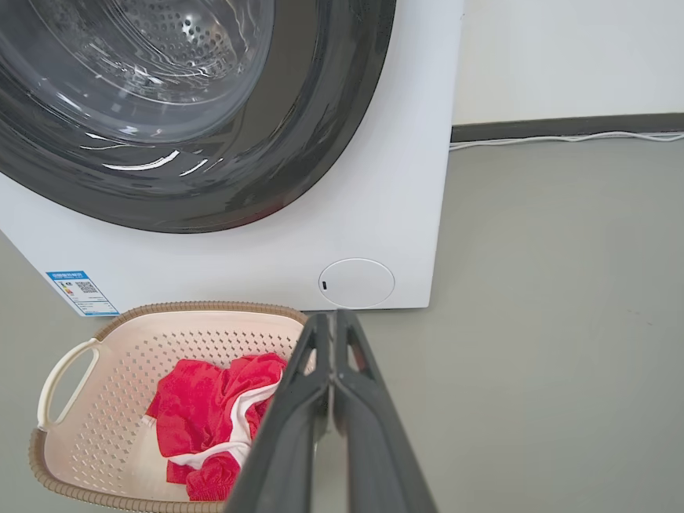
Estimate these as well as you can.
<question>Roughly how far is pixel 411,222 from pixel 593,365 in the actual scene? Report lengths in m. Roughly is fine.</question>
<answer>I get 0.33m.</answer>
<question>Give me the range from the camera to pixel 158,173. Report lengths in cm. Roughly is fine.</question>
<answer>Close to 45cm.</answer>
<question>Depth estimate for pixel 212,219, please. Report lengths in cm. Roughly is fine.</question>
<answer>Estimated at 48cm.</answer>
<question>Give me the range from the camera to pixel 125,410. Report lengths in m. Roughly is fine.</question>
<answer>It's about 0.48m away.</answer>
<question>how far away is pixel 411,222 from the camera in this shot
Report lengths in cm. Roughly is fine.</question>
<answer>55cm from the camera.</answer>
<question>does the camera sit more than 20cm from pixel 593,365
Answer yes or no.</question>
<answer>yes</answer>
